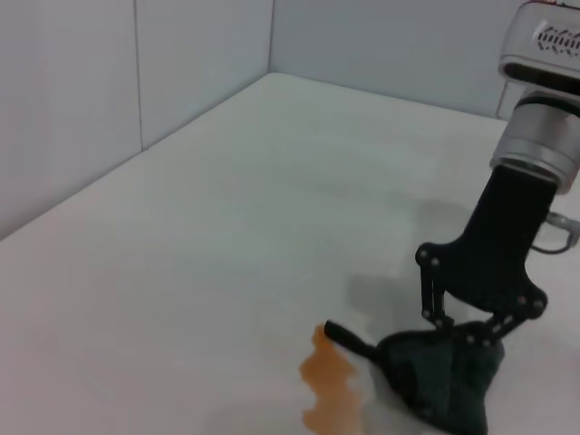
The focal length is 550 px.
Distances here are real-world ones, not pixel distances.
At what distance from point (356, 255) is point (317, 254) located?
0.129 feet

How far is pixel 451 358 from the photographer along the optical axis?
0.386 meters

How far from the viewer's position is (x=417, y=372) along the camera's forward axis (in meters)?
0.389

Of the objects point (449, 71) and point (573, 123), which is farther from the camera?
point (449, 71)

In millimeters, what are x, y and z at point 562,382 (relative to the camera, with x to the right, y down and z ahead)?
(215, 126, 430)

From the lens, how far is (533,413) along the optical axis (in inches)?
15.81

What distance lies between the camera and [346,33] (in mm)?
912

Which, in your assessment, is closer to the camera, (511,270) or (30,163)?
(511,270)

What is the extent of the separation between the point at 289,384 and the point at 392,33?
0.666m

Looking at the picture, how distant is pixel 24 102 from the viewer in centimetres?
49.0

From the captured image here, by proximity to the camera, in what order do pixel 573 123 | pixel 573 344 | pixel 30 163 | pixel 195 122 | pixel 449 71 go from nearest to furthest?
pixel 573 123
pixel 573 344
pixel 30 163
pixel 195 122
pixel 449 71

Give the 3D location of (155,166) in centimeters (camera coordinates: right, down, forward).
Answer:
(-15.2, -6.3, 65.2)

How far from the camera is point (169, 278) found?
484 millimetres

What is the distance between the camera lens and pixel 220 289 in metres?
0.480

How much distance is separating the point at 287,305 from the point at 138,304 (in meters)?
0.124

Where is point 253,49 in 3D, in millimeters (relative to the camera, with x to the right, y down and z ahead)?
(-50, -276, 895)

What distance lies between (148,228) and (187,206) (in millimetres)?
58

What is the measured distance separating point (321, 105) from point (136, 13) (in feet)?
1.178

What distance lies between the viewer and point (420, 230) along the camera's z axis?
0.594 m

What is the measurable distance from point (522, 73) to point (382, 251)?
0.757 ft

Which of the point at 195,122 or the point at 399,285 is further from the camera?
the point at 195,122

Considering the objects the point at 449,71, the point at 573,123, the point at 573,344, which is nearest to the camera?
the point at 573,123

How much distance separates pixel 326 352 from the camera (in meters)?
0.430
